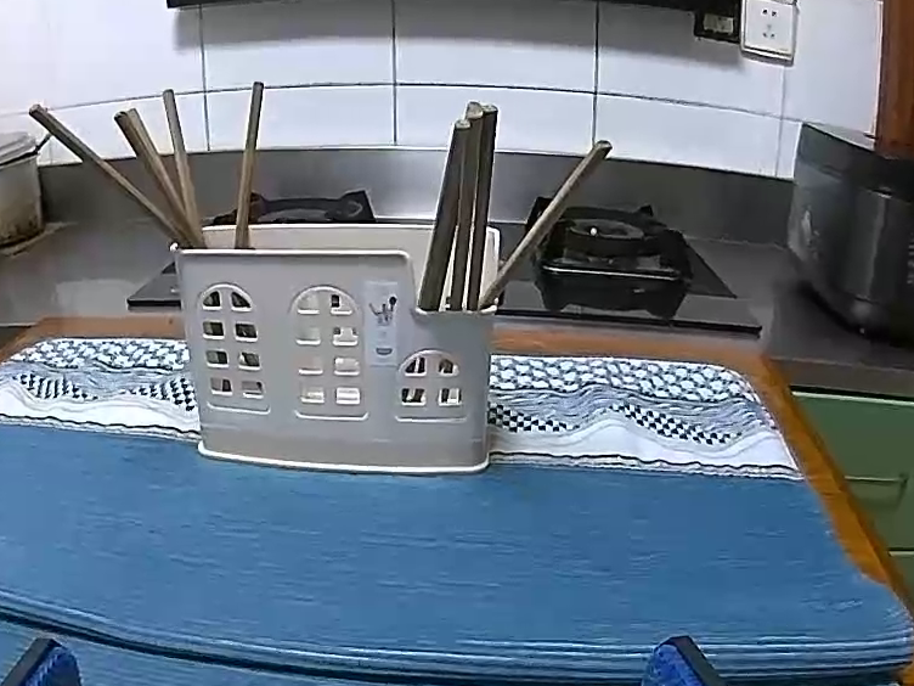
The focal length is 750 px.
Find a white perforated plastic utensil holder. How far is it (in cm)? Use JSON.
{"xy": [344, 360], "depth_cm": 44.1}
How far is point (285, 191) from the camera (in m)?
1.213
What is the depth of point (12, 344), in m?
0.746
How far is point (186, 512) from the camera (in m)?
0.441
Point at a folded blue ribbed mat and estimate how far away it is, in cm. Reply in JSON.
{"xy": [348, 564], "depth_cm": 39.5}
